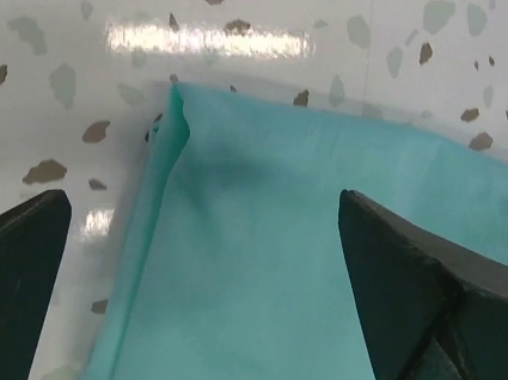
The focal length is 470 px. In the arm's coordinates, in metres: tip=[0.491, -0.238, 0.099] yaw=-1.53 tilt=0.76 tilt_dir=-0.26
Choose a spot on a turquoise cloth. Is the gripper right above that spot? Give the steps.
Turquoise cloth: at (221, 277)
Spot straight below the gripper: (160, 153)
Offset right in the picture ≈ 0.024 m
Offset up in the picture ≈ -0.055 m
Picture right, in the arm's axes = (cos(yaw), sin(yaw)) = (cos(-1.53), sin(-1.53)) = (0.041, -0.999)
Picture up, in the arm's axes = (-sin(yaw), cos(yaw)) = (0.999, 0.041)
Move = offset right · picture right + offset up · picture up = 0.024 · (0.041, -0.999) + (-0.055) · (0.999, 0.041) = (-0.054, -0.026) m
Target = tip + move = (0.491, -0.238) + (-0.054, -0.026) = (0.437, -0.264) m
Distance to move = √((-0.054)² + (-0.026)²) = 0.060 m
Lined up (within 0.02 m)? 0.060 ≥ 0.02, so no
